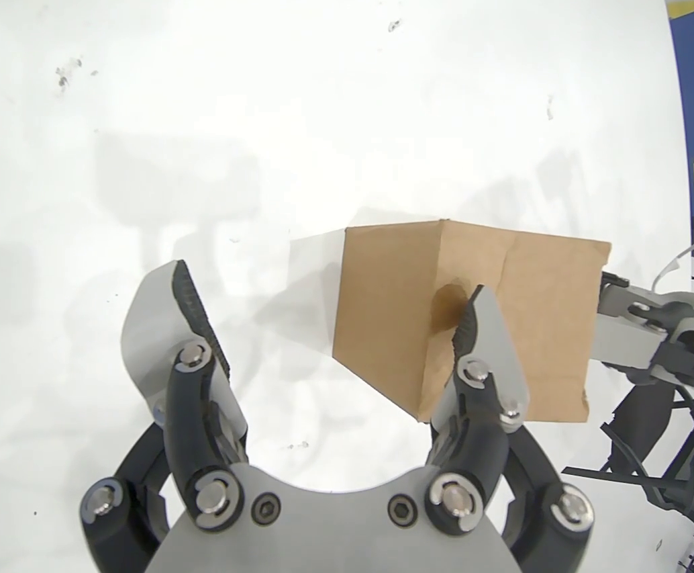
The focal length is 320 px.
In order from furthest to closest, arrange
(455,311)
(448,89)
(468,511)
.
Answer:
(448,89) > (455,311) > (468,511)

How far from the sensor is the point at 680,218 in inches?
16.57

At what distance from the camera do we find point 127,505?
70 mm

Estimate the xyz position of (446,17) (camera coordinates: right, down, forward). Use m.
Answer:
(0.066, -0.178, 0.207)

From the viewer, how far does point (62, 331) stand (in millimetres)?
132

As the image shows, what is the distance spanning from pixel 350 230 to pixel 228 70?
0.333 feet

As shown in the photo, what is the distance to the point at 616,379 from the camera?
385 millimetres

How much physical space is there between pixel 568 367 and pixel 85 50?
248 mm

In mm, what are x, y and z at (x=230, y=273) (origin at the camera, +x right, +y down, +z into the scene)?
(-60, -7, 164)

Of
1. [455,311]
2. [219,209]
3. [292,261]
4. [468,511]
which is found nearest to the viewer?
[468,511]

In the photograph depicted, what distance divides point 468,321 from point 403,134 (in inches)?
5.56

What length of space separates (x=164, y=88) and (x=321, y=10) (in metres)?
0.097

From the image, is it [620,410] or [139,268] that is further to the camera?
[620,410]

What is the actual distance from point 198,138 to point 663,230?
1.752 feet

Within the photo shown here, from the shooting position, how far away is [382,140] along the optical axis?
19.7 cm

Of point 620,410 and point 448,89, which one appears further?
point 620,410

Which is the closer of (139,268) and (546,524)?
(546,524)

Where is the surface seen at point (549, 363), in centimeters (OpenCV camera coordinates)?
(8.6, 3.3, 13.8)

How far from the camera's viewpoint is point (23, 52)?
11.3cm

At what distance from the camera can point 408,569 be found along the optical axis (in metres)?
0.051

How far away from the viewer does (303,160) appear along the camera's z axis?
0.175 meters

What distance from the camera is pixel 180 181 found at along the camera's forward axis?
0.485 feet

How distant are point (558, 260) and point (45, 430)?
237mm
